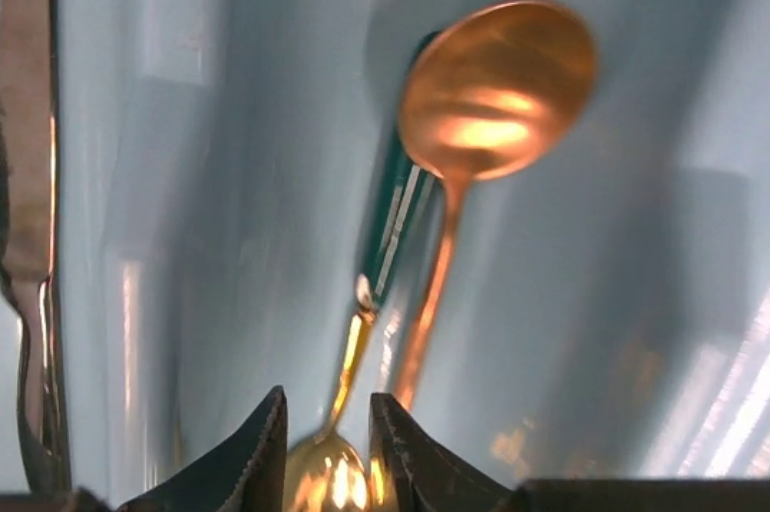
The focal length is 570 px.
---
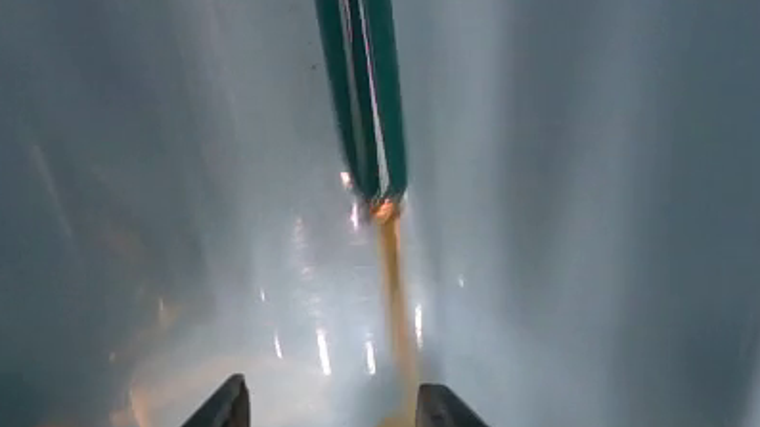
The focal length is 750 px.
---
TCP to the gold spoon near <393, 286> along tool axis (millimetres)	29
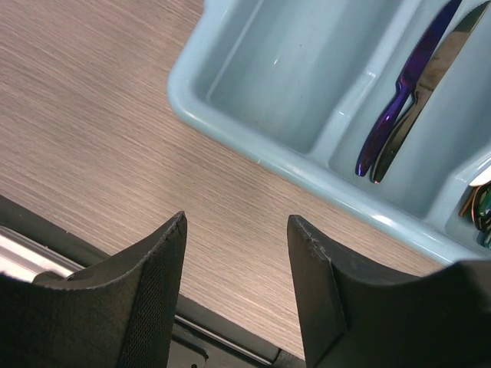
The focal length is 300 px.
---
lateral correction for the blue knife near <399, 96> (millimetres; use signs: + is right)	163
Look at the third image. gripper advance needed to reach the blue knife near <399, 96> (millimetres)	186
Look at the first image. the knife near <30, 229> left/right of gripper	left
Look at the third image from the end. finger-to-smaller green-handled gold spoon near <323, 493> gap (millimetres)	69
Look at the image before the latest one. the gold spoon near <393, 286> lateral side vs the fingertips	right
